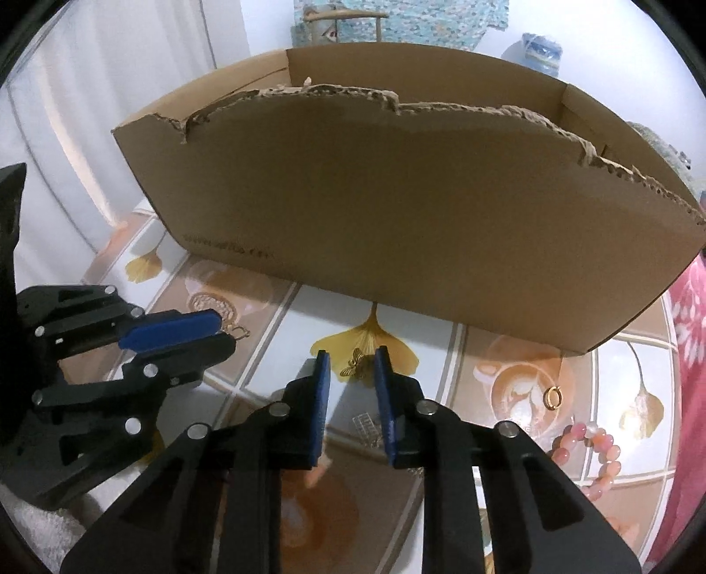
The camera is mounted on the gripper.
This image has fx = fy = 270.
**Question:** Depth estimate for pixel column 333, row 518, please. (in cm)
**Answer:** 8.8 centimetres

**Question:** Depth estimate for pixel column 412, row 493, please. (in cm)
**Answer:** 9.3 centimetres

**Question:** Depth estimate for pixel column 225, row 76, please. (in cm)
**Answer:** 15.0 centimetres

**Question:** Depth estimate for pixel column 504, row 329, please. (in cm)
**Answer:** 12.7 centimetres

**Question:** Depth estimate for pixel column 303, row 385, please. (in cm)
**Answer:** 9.4 centimetres

